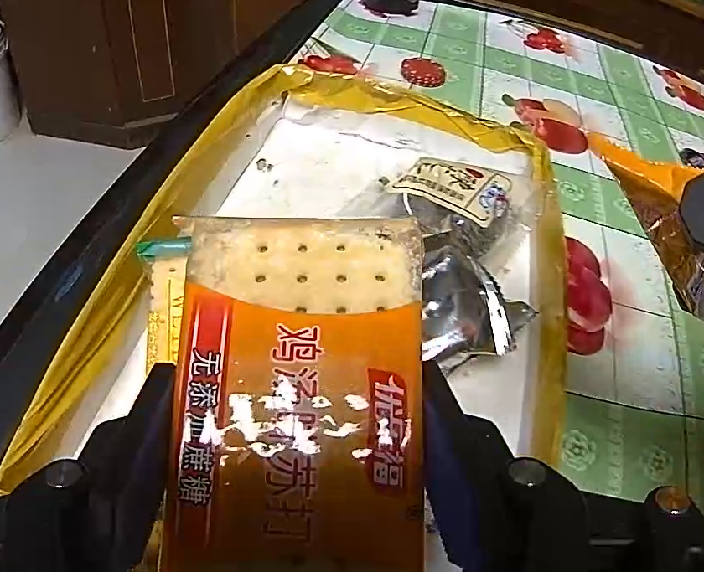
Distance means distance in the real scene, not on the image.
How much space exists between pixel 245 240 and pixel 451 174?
0.166m

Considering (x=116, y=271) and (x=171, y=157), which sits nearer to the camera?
(x=116, y=271)

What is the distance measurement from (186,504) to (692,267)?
0.138m

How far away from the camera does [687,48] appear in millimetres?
1037

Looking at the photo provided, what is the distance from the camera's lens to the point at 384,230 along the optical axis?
12.7 cm

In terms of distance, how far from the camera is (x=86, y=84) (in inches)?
51.73

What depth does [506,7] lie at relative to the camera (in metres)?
1.094

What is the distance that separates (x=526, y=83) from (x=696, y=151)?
18.9 cm

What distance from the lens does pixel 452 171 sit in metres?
0.262

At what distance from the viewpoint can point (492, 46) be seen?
1.613 feet

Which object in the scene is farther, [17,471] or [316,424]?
[17,471]

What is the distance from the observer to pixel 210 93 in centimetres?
36.5

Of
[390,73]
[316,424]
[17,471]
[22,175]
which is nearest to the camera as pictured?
[316,424]

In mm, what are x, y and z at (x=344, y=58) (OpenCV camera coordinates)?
(-3, -203, 432)

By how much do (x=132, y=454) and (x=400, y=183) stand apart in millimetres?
215

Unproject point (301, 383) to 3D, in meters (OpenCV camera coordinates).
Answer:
(-0.010, 0.021, 0.107)

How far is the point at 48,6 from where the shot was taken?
3.669ft
